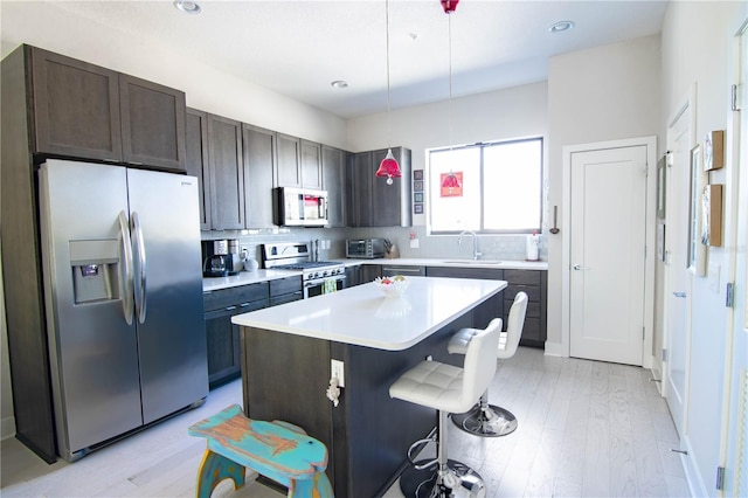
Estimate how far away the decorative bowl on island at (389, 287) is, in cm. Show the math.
Endpoints: (374, 283), (408, 280)
True span ≈ 21.3 cm
Apparent span = sqrt((408 - 374)^2 + (283 - 280)^2) = 34 px
Focal length ≈ 390 px
Distance = focal length * true span / apparent span = 390 * 21.3 / 34 = 244.3 cm
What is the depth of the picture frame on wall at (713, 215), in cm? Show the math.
Endpoints: (713, 184), (712, 247)
True span ≈ 25.2 cm
Apparent span = sqrt((713 - 712)^2 + (247 - 184)^2) = 63 px
Distance = focal length * true span / apparent span = 390 * 25.2 / 63 = 156.0 cm
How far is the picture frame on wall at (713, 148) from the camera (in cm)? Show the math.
Endpoints: (713, 130), (713, 170)
True span ≈ 16.1 cm
Apparent span = 170 - 130 = 40 px
Distance = focal length * true span / apparent span = 390 * 16.1 / 40 = 157.0 cm
